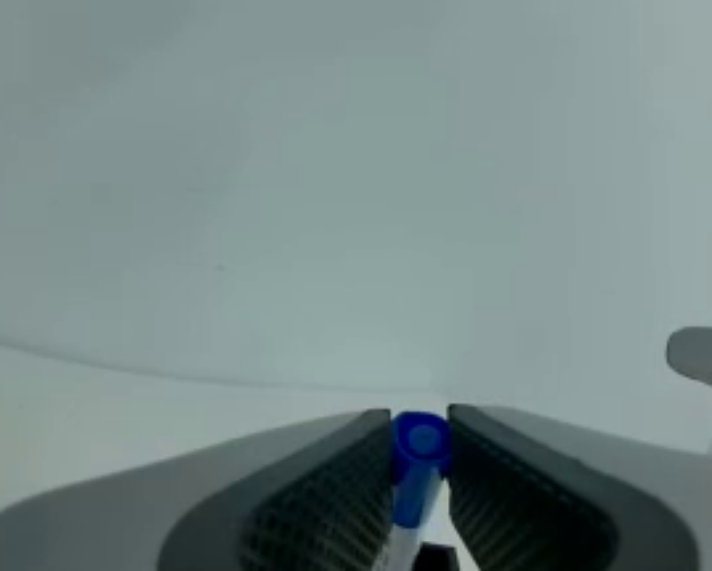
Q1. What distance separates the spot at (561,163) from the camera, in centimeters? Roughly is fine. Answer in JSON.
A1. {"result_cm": 66}

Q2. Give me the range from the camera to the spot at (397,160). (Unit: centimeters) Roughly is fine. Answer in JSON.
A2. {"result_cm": 55}

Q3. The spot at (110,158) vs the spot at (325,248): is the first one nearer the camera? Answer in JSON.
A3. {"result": true}

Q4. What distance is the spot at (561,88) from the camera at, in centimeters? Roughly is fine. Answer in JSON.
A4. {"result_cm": 61}

